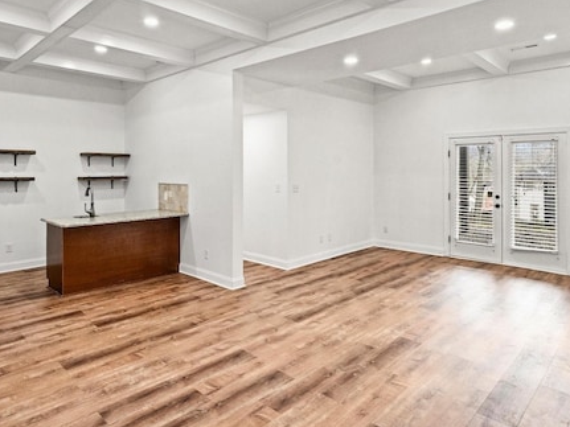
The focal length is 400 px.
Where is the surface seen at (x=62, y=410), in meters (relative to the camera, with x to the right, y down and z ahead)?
(-1.39, 1.21, 2.64)

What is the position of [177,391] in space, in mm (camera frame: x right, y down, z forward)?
(-723, 1189, 2850)

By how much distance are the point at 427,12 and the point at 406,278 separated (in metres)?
3.62

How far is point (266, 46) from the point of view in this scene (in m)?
4.43

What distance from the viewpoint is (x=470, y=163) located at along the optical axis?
6.67 metres

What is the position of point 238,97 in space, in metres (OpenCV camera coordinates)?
(-0.60, -1.52, 5.09)

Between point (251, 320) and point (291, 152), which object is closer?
point (251, 320)

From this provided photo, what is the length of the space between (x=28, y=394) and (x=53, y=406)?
0.92ft

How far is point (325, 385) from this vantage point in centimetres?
295

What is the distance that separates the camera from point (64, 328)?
392cm

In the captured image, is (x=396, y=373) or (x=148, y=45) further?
(x=148, y=45)

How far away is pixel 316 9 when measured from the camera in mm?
3828

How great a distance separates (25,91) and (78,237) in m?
2.70

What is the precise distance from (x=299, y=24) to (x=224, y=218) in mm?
2557

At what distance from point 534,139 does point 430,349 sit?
13.7ft

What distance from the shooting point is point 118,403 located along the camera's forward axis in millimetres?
2710

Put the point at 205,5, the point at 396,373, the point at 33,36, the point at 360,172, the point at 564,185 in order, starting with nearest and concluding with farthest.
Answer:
the point at 396,373, the point at 205,5, the point at 33,36, the point at 564,185, the point at 360,172

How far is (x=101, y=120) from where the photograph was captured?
22.0ft

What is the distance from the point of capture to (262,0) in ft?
12.1

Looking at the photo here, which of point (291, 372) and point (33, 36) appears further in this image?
point (33, 36)

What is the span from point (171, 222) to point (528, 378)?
4545 mm

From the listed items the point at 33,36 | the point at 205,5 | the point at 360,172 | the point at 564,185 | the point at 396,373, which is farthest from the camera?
the point at 360,172

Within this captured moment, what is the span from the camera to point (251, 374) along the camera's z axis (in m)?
3.08
